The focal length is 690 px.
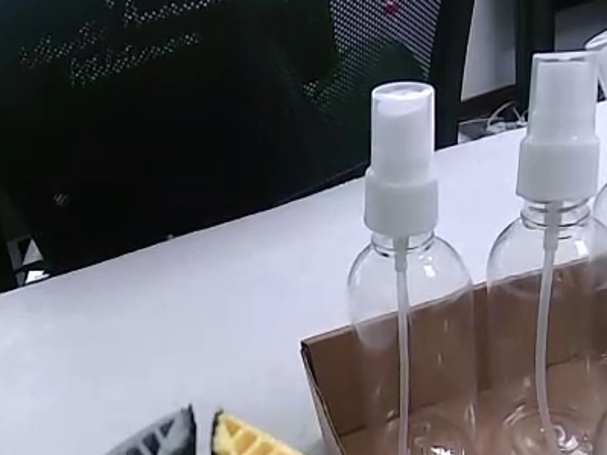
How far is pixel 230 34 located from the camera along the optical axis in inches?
22.10

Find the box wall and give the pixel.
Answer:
[333, 399]

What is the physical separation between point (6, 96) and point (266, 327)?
0.943 ft

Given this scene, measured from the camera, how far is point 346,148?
0.672 m

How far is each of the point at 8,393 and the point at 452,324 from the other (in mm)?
239

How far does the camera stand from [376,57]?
638 millimetres

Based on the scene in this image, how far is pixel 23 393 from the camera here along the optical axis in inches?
13.52

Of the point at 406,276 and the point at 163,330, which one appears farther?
the point at 163,330

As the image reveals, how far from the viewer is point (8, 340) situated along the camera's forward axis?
378 millimetres

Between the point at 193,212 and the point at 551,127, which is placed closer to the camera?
the point at 551,127

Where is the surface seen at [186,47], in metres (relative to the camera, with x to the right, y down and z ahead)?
(-0.093, -0.141, 0.550)

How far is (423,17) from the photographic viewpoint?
0.640 meters

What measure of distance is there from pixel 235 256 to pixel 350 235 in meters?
0.072

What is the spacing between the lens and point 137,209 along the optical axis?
60.2 cm

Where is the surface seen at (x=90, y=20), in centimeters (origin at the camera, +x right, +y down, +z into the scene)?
(-15.6, -15.2, 50.6)

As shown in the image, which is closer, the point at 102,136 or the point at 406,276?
the point at 406,276

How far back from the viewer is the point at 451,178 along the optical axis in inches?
19.14

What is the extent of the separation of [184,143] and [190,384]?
0.300m
